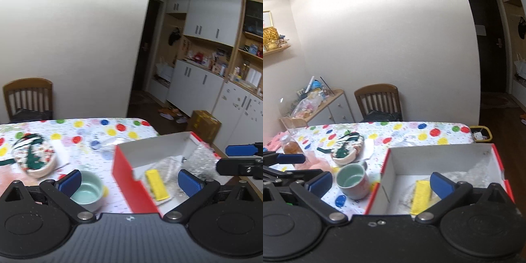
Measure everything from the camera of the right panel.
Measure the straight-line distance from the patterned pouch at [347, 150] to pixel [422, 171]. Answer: 29.2cm
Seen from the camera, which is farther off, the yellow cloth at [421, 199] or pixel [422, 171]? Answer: pixel [422, 171]
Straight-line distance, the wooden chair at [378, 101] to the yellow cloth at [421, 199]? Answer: 116.7cm
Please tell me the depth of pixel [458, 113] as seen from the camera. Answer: 129.4cm
